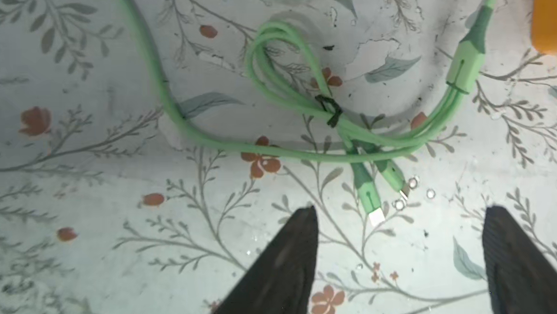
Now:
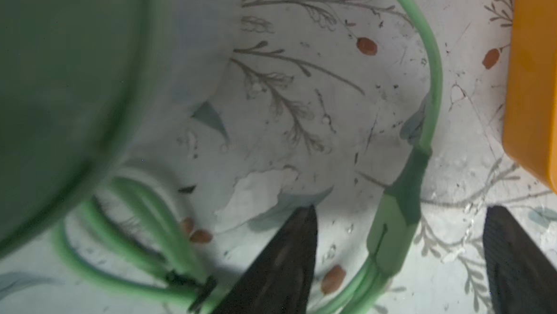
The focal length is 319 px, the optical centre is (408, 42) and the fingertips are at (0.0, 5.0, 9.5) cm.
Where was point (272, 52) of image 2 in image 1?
out of view
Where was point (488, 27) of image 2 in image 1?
out of view
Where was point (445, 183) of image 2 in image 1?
[493, 61]
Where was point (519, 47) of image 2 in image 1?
out of view
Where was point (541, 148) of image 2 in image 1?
out of view
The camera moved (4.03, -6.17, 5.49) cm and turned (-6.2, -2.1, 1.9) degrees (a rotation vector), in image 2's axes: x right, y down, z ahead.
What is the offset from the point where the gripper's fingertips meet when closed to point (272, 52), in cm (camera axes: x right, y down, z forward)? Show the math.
Match in image 1: out of view, so can't triangulate
Estimated depth ≈ 11.2 cm
Right of the camera = (x - centre x) * depth / focal length = (272 - 408) * 11.2 / 319 = -4.8 cm
Down from the camera = (y - centre y) * depth / focal length = (52 - 42) * 11.2 / 319 = 0.4 cm
Offset = (right, down, depth) - fingertips = (-4.8, 0.4, 11.2) - (0.0, 5.0, 9.5) = (-4.8, -4.6, 1.7) cm
Would the fingertips close on that exact spot? no
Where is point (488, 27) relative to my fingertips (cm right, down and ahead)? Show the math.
Match in image 1: out of view, so can't triangulate
Estimated depth ≈ 12.2 cm
Right of the camera = (x - centre x) * depth / focal length = (488 - 408) * 12.2 / 319 = 3.1 cm
Down from the camera = (y - centre y) * depth / focal length = (27 - 42) * 12.2 / 319 = -0.6 cm
Offset = (right, down, depth) - fingertips = (3.1, -0.6, 12.2) - (0.0, 5.0, 9.5) = (3.1, -5.6, 2.7) cm
Would the fingertips close on that exact spot? no
